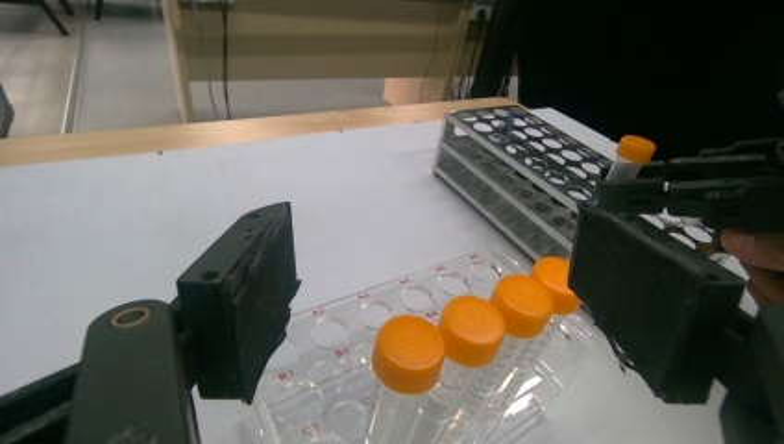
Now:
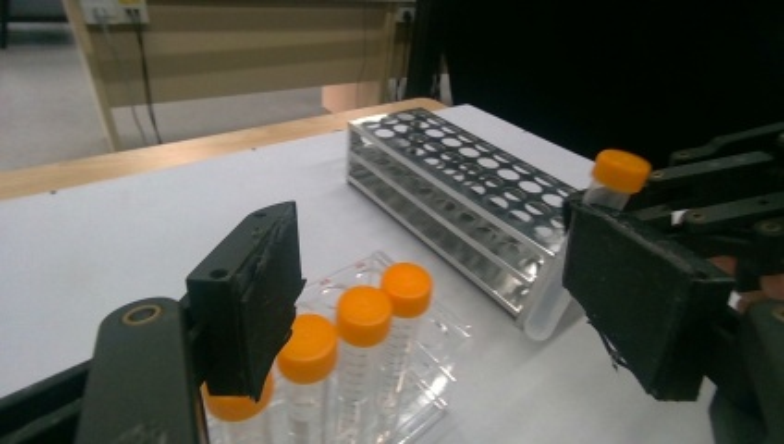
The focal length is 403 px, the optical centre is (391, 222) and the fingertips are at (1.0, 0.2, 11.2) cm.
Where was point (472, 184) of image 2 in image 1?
[576, 187]
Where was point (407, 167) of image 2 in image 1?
[506, 163]
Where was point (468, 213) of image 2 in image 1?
[565, 217]
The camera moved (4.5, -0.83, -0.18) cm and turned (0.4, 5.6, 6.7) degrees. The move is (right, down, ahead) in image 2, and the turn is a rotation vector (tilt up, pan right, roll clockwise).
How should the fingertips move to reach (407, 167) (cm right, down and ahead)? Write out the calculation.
In image 1: (506, 163)
Lens distortion: small
Without the rotation = (506, 163) rotated by (-0.4, -5.6, -6.7) degrees = (457, 157)
Disparity in x = 457 - 407 = 50 px
Pixels from centre = 457 - 391 = 66 px
Depth = (focal length × move right - pixels from centre × move ahead) / disparity = (403 × 4.5 - 66 × (-0.18)) / 50 = (1813.5 - (-11.88)) / 50 = 1825.38 / 50 = 36.5 cm
Right of the camera = (x - centre x) × depth / focal length = (407 - 391) × 36.5 / 403 = 1.4 cm
Down from the camera = (y - centre y) × depth / focal length = (167 - 222) × 36.5 / 403 = -5.0 cm
From the fingertips = (right, down, depth) - fingertips = (1.4, -5.0, 36.5) - (1.0, 0.2, 11.2) = (0.4, -5.2, 25.3) cm
Would closing now pinch that exact spot? no
